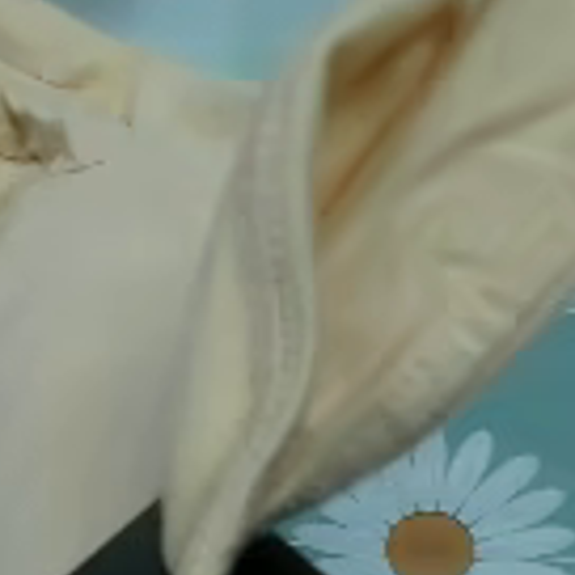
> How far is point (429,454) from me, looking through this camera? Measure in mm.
436 mm
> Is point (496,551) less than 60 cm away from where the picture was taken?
yes
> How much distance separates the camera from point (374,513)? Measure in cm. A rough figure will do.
44 cm
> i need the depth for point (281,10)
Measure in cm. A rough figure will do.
39 cm
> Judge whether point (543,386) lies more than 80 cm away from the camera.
no
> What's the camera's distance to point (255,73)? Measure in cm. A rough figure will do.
39 cm
